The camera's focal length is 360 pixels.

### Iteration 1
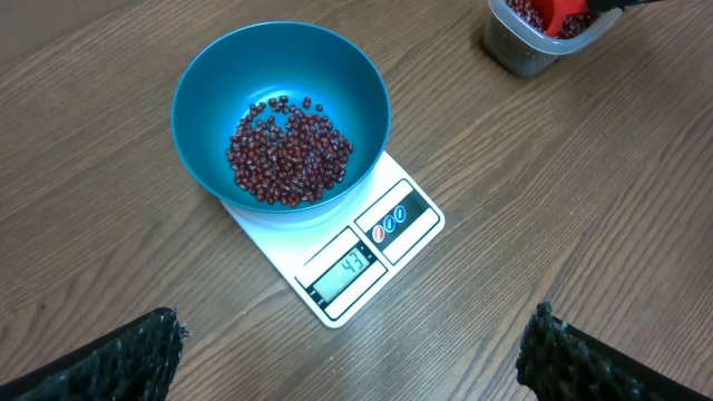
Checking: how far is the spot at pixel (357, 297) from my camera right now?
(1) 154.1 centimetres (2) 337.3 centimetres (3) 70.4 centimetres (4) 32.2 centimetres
4

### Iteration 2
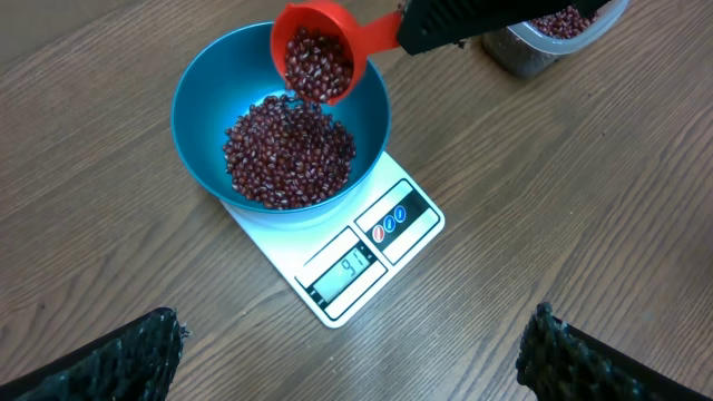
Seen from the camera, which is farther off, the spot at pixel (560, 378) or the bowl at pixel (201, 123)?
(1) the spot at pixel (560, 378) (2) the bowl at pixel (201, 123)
2

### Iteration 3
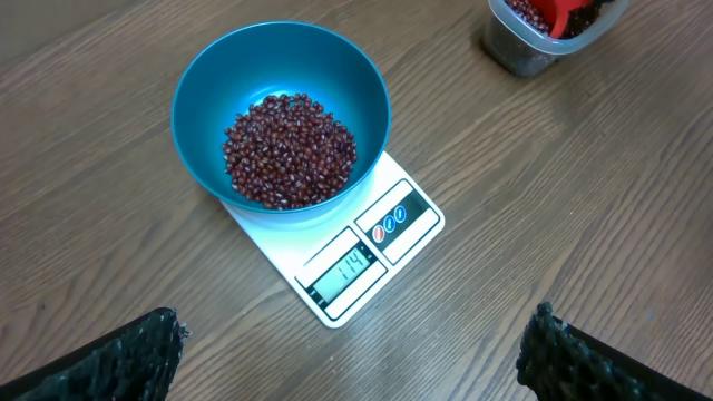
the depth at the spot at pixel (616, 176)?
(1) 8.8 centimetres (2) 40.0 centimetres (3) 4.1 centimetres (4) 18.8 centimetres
2
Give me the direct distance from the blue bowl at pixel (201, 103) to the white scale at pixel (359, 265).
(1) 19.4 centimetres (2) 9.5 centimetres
1
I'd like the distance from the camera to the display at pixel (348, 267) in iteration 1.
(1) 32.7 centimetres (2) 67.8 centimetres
1
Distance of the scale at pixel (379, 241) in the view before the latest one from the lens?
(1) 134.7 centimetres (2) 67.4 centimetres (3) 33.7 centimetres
3
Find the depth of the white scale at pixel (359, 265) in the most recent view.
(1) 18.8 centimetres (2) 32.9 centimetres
2
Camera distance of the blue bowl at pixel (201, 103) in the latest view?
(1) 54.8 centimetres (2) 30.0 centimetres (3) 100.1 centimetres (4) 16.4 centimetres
2
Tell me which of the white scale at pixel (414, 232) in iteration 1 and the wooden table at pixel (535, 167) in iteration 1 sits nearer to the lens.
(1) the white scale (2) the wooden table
1
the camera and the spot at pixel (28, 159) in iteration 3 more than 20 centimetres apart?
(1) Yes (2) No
1
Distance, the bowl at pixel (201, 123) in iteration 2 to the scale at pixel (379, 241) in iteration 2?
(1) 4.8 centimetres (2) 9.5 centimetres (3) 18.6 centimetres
3
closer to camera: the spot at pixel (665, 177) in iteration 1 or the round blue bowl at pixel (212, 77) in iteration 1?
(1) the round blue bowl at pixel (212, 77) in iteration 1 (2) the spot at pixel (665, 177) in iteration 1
1
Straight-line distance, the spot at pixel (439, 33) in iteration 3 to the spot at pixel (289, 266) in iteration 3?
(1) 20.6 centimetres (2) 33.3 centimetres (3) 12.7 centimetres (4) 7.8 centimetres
2
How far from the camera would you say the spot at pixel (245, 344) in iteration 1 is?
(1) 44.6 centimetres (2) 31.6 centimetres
2
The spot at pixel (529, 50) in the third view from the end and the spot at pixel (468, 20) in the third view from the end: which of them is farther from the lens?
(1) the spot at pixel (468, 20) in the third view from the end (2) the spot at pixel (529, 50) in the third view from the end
1
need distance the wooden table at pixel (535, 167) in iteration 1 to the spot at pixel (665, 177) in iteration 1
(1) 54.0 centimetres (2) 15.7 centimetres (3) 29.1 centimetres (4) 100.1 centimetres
2
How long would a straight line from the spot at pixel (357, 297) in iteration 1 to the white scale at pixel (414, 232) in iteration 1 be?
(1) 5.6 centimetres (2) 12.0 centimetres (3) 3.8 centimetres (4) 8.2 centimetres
4
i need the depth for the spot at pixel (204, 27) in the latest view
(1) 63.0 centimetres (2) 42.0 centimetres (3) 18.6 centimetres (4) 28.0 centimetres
2
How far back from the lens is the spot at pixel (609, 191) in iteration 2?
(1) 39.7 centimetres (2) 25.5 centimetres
1
